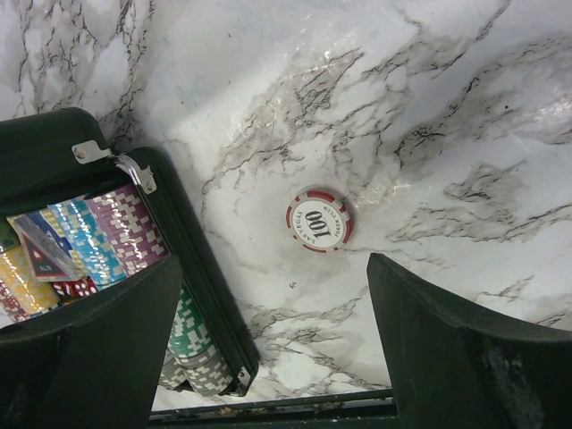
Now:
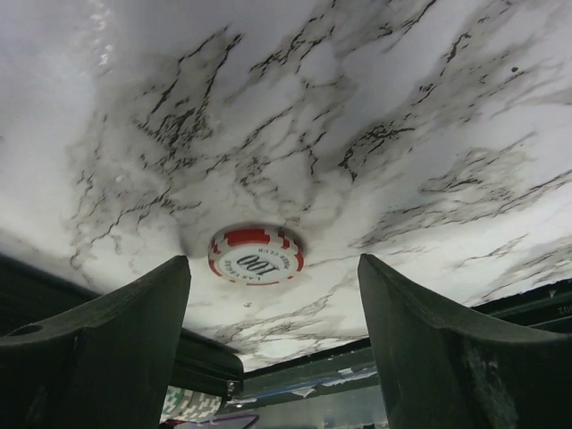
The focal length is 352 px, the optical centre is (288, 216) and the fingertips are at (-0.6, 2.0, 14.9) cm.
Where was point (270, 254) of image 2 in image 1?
[330, 214]
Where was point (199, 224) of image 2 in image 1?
[295, 177]
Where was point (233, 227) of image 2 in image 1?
[314, 187]
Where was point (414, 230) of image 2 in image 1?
[437, 235]
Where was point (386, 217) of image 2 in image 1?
[418, 213]
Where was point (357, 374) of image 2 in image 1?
out of view
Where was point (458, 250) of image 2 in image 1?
[472, 276]
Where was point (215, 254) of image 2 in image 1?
[295, 202]
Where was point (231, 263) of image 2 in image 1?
[301, 215]
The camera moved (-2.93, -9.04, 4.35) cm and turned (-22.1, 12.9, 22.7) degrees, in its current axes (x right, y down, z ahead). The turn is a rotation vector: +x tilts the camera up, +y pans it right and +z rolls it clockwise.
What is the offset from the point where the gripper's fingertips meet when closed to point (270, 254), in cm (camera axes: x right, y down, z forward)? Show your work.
Match in image 1: (330, 214)
Lens distortion: small
Without the rotation = (330, 214) rotated by (22.1, -12.9, -22.7) degrees = (219, 72)
Shift in y = 72 - 254 = -182 px
Pixels from centre = 72 - 216 = -144 px
Depth = (focal length · move down - pixels from centre · move ahead) / shift = (352 · (-9.04) - (-144) · 4.35) / (-182) = (-3182.08 - (-626.4)) / (-182) = -2555.68 / (-182) = 14.0 cm
Right of the camera = (x - centre x) · depth / focal length = (270 - 288) · 14.0 / 352 = -0.7 cm
Down from the camera = (y - centre y) · depth / focal length = (254 - 216) · 14.0 / 352 = 1.5 cm
Offset = (right, down, depth) - fingertips = (-0.7, 1.5, 14.0) - (-0.6, 2.0, 14.9) = (-0.1, -0.5, -0.9) cm
Would the fingertips close on that exact spot? yes
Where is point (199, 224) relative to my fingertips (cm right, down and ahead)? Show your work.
Match in image 1: (295, 177)
Lens distortion: small
Without the rotation = (295, 177) rotated by (22.1, -12.9, -22.7) degrees = (163, 43)
Shift in y = 43 - 224 = -181 px
Pixels from centre = 43 - 216 = -173 px
Depth = (focal length · move down - pixels from centre · move ahead) / shift = (352 · (-9.04) - (-173) · 4.35) / (-181) = (-3182.08 - (-752.55)) / (-181) = -2429.53 / (-181) = 13.4 cm
Right of the camera = (x - centre x) · depth / focal length = (199 - 288) · 13.4 / 352 = -3.4 cm
Down from the camera = (y - centre y) · depth / focal length = (224 - 216) · 13.4 / 352 = 0.3 cm
Offset = (right, down, depth) - fingertips = (-3.4, 0.3, 13.4) - (-0.6, 2.0, 14.9) = (-2.8, -1.7, -1.5) cm
Would the fingertips close on that exact spot? no
